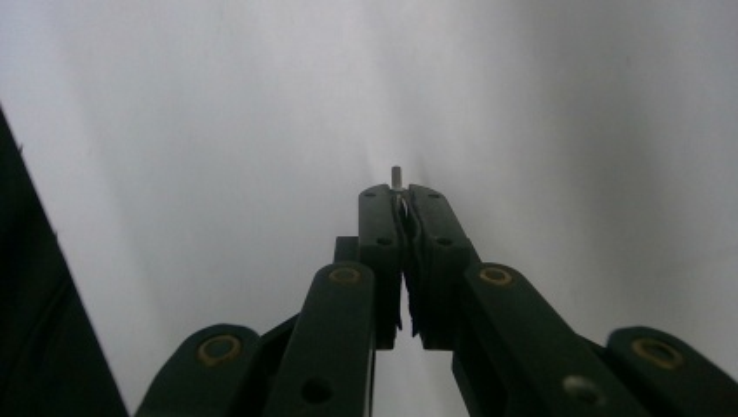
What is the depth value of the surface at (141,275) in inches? 6.0
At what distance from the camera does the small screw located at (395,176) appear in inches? 5.3
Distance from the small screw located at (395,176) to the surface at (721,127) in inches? 4.2
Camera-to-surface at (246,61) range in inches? 5.4
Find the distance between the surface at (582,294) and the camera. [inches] 5.2
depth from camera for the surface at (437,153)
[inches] 5.3
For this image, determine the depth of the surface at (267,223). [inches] 5.7
